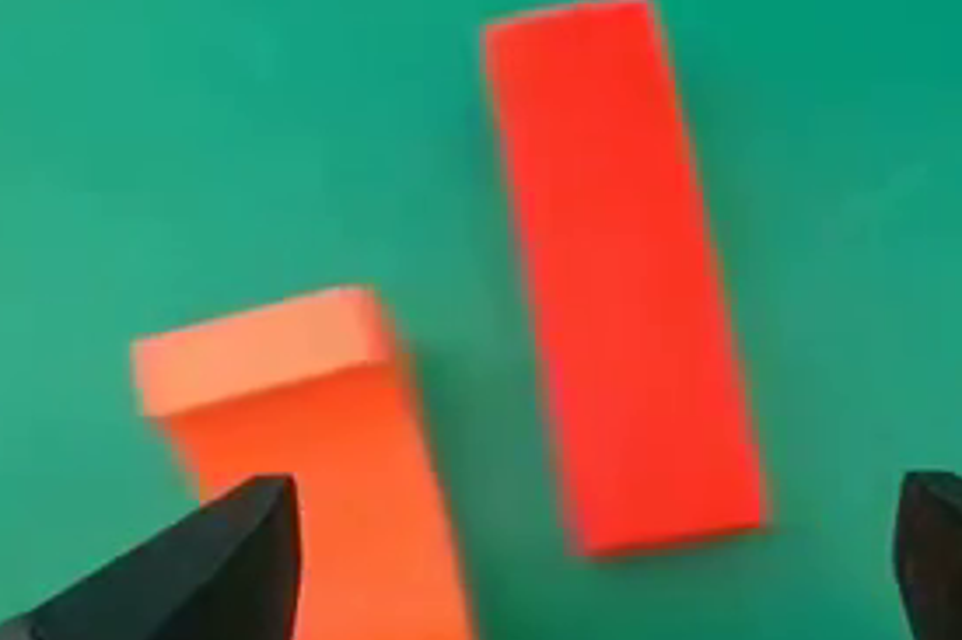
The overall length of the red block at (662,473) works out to three inches.
